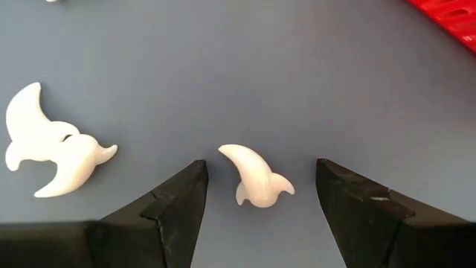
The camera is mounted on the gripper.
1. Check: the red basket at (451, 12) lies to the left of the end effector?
No.
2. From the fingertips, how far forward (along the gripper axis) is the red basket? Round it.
1 cm.
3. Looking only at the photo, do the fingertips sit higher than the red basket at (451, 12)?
No.
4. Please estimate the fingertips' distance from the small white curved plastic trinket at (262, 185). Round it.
1 cm.
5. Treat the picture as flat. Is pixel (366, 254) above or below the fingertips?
Below.
